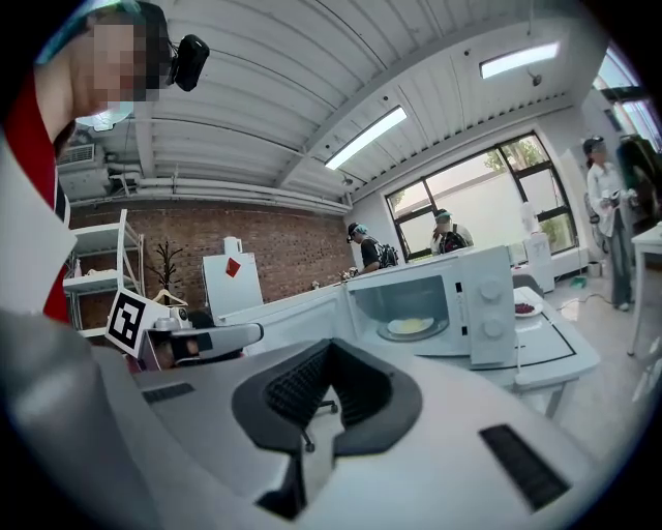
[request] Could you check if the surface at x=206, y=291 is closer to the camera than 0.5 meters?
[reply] no
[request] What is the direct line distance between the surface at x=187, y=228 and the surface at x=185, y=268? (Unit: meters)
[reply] about 0.52 meters
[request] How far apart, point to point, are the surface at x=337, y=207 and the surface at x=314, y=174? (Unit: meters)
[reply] about 0.88 meters
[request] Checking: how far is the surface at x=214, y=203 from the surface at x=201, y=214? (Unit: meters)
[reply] about 0.27 meters
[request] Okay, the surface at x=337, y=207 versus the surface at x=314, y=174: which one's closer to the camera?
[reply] the surface at x=314, y=174
